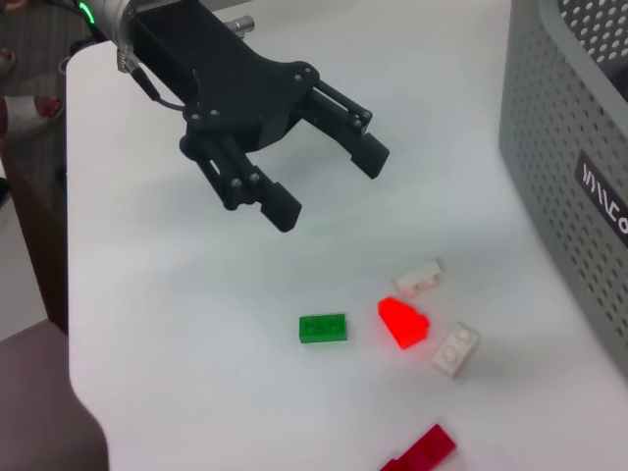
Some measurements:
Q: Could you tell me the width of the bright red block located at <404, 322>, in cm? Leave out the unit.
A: 2.3
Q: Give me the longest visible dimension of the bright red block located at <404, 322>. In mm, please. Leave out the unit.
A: 35
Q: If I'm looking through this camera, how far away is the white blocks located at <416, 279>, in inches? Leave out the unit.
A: 16.0
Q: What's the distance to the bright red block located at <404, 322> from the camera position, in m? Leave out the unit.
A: 0.386
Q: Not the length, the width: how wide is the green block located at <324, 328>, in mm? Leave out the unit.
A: 18
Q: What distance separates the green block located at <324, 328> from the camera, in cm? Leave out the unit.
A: 39.5
